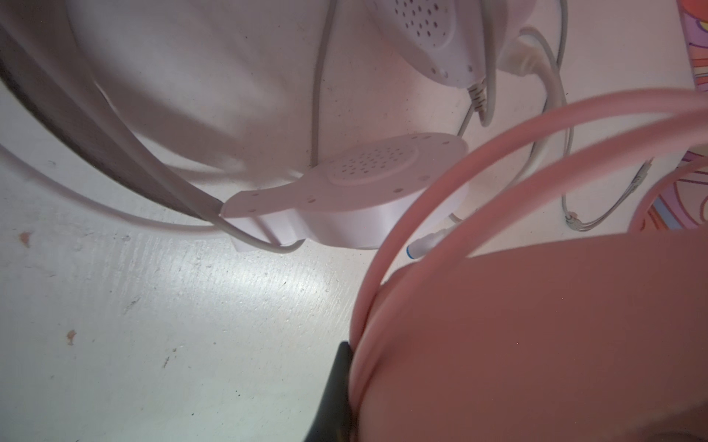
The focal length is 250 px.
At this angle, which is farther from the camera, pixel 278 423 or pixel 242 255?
pixel 278 423

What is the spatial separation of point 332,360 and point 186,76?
0.256 meters

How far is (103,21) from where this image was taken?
0.113m

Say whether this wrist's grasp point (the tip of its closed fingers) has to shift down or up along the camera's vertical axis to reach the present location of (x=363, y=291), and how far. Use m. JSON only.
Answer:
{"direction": "up", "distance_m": 0.028}

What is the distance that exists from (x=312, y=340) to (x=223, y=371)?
77 mm

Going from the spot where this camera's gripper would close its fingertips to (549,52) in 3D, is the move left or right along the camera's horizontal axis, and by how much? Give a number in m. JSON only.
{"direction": "right", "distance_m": 0.184}

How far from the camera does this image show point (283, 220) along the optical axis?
11.6 cm

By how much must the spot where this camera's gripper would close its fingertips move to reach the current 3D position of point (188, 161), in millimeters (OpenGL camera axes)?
(-98, 82, -52)

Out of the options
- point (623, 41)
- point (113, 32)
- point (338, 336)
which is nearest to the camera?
point (113, 32)

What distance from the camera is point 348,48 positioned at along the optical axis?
0.160m

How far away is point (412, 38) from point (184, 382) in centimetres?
28.1

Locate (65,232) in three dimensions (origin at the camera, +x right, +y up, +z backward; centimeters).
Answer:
(-15.7, -0.8, -13.4)

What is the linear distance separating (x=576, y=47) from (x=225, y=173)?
1.130ft

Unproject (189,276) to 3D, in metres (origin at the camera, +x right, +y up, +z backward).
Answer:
(-0.114, -0.038, -0.169)

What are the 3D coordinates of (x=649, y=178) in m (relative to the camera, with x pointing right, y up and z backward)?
(0.521, 0.064, -0.438)

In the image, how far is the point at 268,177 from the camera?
16.8 centimetres

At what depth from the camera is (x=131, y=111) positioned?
0.419 feet

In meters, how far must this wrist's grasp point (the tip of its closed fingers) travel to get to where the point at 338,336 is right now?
0.169

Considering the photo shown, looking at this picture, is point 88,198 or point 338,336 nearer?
point 88,198

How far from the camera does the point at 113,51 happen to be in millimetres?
117

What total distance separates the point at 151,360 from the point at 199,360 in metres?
0.031

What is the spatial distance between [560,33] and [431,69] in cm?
18.6

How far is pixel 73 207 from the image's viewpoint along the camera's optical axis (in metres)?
0.132

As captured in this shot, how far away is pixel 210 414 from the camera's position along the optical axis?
21.9 centimetres

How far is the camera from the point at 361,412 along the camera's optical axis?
2.52 inches

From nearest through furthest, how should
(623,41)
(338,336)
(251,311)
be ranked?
(251,311) → (338,336) → (623,41)

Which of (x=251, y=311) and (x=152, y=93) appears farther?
(x=251, y=311)
